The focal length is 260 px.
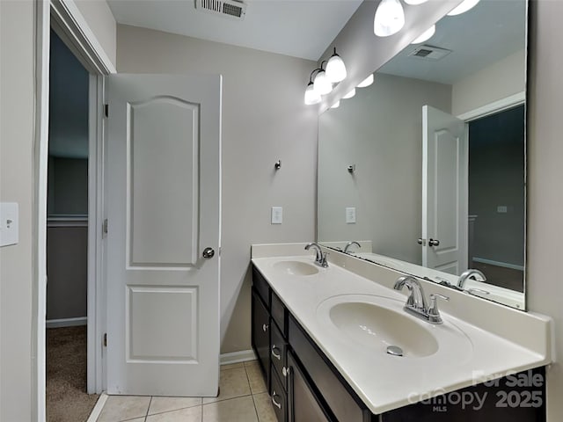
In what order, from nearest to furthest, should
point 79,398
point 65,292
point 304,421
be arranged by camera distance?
1. point 304,421
2. point 79,398
3. point 65,292

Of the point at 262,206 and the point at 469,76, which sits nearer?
the point at 469,76

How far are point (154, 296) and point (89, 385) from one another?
27.9 inches

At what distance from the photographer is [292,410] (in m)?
1.13

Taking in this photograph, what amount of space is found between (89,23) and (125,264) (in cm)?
135

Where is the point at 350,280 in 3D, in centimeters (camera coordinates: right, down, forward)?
(40, 40, 150)

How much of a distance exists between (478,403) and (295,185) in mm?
1694

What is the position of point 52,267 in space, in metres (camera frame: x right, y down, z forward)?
(-2.26, 0.56, 2.58)

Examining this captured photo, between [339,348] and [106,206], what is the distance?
161 cm

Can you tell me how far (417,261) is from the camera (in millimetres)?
1258

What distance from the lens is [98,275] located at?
1648 millimetres

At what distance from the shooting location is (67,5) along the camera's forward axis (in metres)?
1.12

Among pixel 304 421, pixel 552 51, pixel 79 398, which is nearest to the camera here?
pixel 552 51

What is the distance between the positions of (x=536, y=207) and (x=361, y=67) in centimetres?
129

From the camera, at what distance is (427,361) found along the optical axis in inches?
28.3

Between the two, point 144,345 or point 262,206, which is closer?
point 144,345

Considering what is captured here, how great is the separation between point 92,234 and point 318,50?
210 centimetres

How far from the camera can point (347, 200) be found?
1.88m

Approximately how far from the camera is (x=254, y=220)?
2.08 metres

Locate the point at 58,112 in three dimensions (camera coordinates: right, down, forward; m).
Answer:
(-2.73, -1.21, 3.21)

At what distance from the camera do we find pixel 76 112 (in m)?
3.27

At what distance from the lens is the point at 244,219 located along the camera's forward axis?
2.05m

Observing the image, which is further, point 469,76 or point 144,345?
point 144,345
